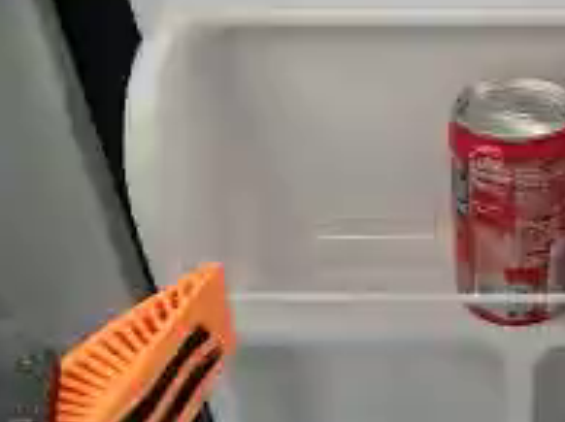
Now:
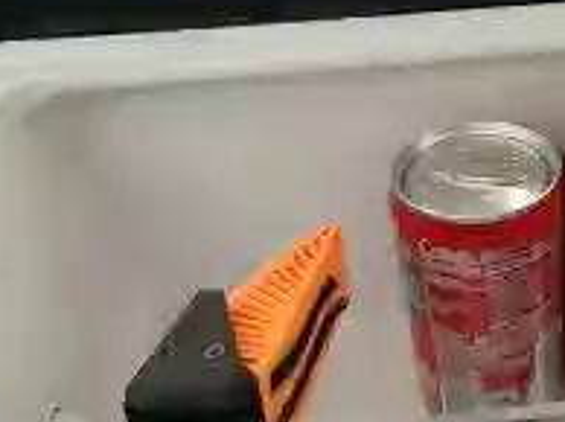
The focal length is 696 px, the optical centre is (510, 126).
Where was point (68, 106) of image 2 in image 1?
[226, 38]
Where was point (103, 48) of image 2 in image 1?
out of view
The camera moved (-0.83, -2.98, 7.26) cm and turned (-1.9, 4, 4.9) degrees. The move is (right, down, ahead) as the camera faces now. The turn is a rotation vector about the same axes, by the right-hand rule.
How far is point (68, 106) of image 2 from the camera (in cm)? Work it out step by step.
Same point in image 1: (226, 38)
Lens distortion: small
With the camera's turn undone = (226, 38) rotated by (1.9, -4, -4.9) degrees = (158, 39)
Shift in x = 158 − 68 = 90 px
Pixels from centre = 158 − 510 = -352 px
Depth = (focal length × move right − pixels from centre × move ahead) / shift = (696 × (-0.83) − (-352) × 7.26) / 90 = (-577.68 − (-2555.52)) / 90 = 1977.84 / 90 = 22.0 cm
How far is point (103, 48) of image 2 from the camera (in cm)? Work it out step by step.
Same point in image 1: out of view, so can't triangulate
Depth ≈ 21.1 cm
